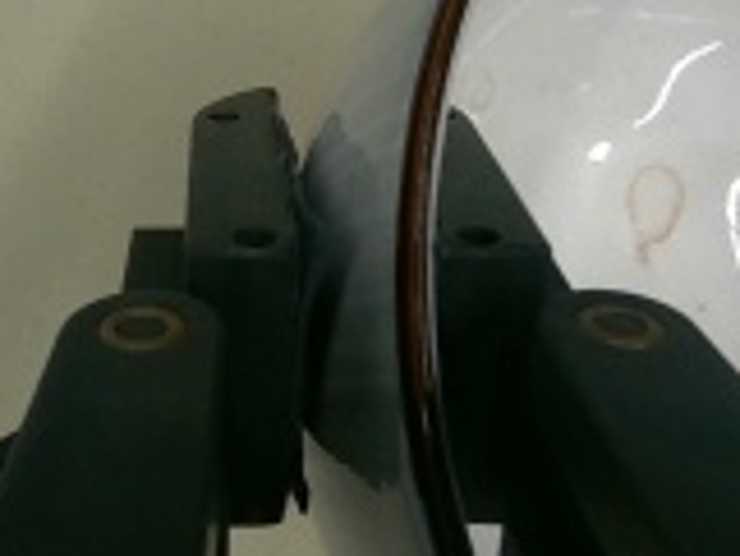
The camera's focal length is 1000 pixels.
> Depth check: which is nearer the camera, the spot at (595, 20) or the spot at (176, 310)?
spot at (176, 310)
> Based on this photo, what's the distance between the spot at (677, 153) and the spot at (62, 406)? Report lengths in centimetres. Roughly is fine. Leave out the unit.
10
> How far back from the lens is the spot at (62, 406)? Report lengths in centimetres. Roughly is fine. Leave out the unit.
6
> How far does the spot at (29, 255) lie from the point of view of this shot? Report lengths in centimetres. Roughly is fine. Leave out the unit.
17
